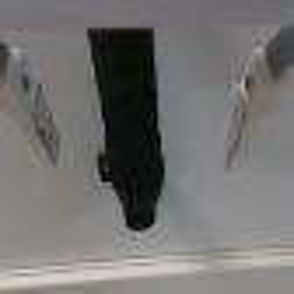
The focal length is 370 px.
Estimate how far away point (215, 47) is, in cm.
25.7
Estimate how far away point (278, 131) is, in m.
0.29
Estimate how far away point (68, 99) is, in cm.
27.0
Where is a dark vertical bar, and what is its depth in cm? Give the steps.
Location: (131, 131)
Edges: (107, 130), (156, 126)
Size in pixels = sqrt((156 - 107)**2 + (130 - 126)**2) = 49 px
Actual size ~ 2.5 cm
Depth = focal length * actual size / size in pixels = 370 * 2.5 / 49 = 18.9 cm
